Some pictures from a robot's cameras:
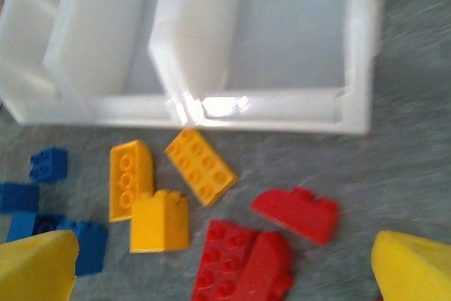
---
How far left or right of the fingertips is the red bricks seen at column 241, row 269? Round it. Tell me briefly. Close to 1 centimeter right.
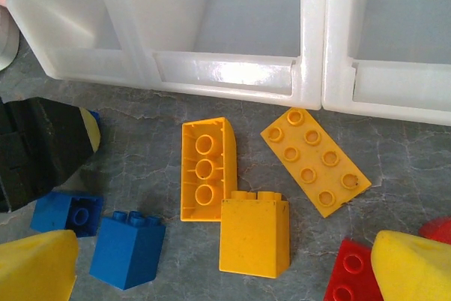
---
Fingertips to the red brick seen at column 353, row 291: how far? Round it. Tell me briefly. That's about 9 centimeters.
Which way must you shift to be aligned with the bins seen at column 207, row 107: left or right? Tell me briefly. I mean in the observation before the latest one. Should be left.
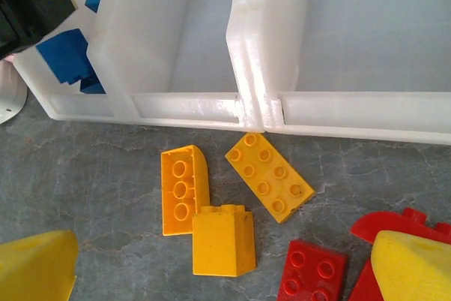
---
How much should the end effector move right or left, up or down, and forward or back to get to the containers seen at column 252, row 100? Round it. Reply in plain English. 2 centimeters right, 1 centimeter up and 10 centimeters forward to reach the containers seen at column 252, row 100.
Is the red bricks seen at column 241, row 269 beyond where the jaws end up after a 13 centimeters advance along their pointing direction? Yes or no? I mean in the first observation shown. No.
